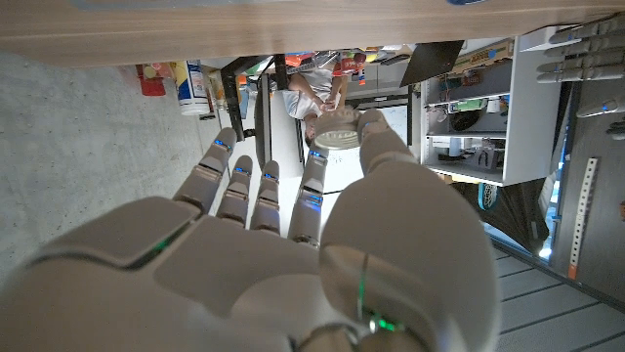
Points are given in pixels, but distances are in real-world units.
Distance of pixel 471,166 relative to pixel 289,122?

Looks like 1810 millimeters.

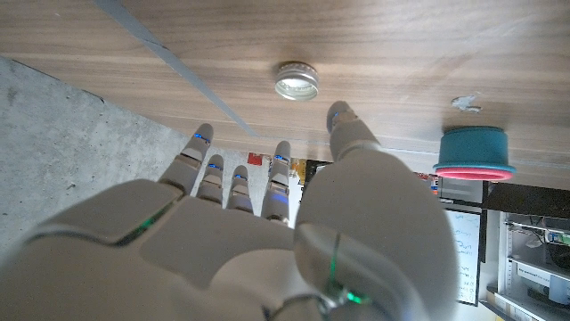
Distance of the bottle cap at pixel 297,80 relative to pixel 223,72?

Looks like 78 millimeters.

